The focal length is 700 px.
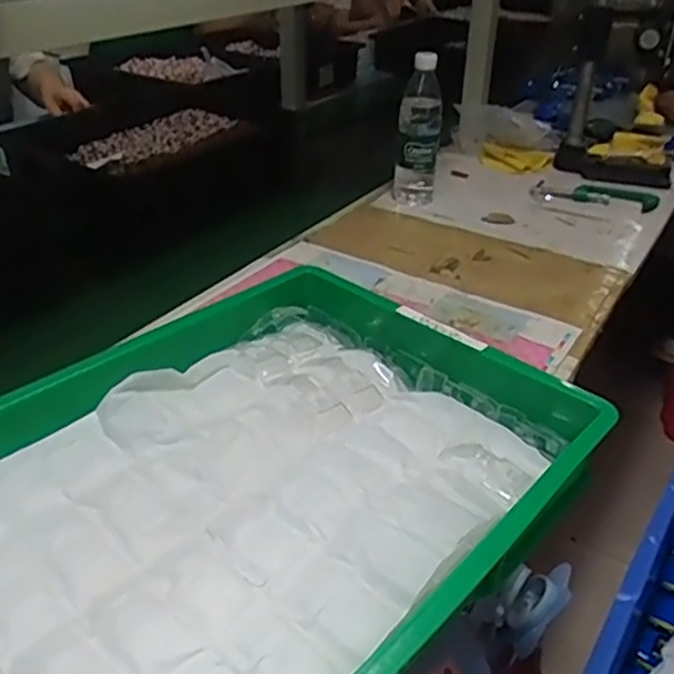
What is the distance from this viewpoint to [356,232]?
102.8 centimetres

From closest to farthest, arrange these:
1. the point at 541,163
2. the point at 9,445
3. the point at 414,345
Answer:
the point at 9,445
the point at 414,345
the point at 541,163

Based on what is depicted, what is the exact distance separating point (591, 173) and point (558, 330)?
542 mm

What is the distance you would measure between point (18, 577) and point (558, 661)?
1092 mm

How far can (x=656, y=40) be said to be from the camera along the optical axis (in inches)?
42.43

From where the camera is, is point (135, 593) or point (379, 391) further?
point (379, 391)

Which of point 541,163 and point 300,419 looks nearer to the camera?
point 300,419

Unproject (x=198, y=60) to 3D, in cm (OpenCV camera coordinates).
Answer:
(-32.3, -64.8, 162.8)

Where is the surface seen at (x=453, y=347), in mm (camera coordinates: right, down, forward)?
(109, 10, 648)

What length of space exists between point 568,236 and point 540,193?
18.7cm

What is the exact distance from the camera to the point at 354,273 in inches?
36.65

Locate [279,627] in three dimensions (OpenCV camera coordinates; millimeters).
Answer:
(-35, 176, 421)

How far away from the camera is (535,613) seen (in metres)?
0.761

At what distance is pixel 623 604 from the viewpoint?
0.695 metres

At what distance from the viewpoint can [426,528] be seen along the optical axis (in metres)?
0.462

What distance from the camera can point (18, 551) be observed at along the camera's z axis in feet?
1.528

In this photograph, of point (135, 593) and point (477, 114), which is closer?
point (135, 593)

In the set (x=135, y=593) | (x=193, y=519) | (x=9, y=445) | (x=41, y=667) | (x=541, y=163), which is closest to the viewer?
(x=41, y=667)

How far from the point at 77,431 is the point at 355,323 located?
0.291 metres

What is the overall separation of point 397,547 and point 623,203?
86.7 centimetres

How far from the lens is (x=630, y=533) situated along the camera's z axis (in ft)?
4.796

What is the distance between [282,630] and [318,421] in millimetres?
204

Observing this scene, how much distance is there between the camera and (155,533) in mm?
483
